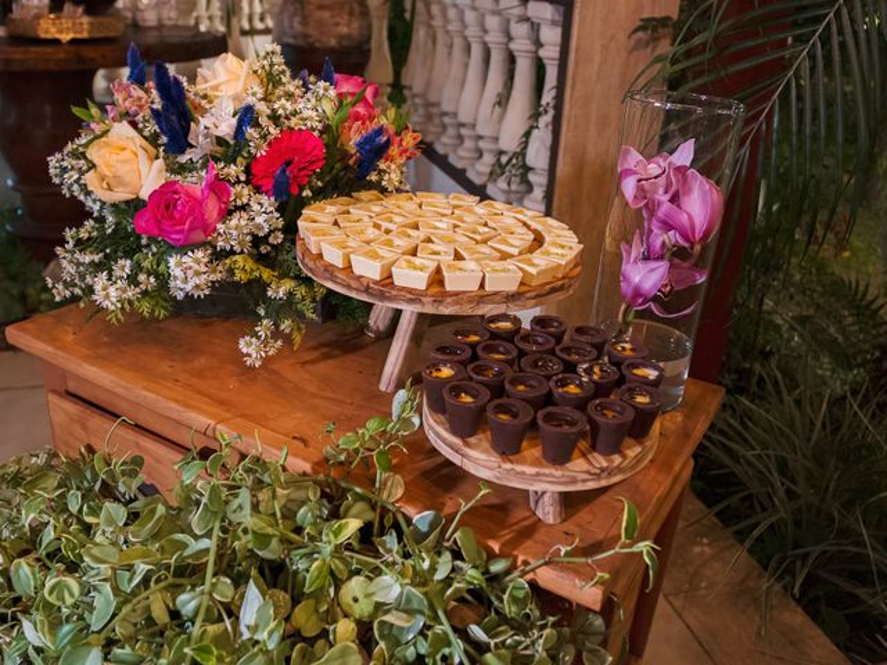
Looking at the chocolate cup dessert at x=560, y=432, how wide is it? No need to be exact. Roughly 3 cm.
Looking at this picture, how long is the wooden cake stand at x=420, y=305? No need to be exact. Around 24 cm long.
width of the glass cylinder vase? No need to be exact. Best guess: 11 cm.
